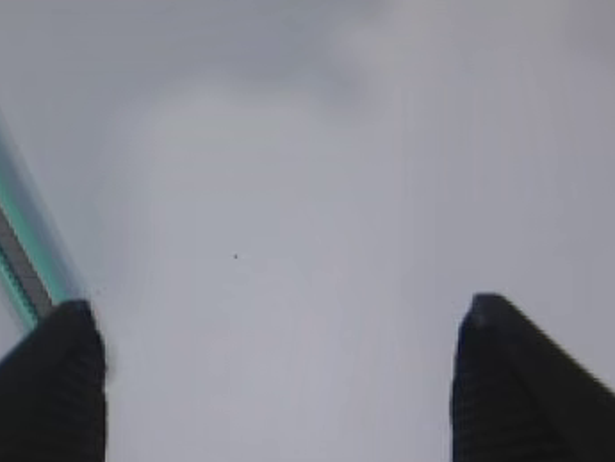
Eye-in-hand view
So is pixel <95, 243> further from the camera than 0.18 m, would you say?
Yes.
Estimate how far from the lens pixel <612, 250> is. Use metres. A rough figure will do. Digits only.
0.30
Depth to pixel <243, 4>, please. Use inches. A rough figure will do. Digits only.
11
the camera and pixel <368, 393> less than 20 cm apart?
No.
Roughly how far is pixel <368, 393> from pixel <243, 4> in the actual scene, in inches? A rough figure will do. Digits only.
5
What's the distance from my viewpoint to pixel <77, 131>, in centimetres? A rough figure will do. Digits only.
28
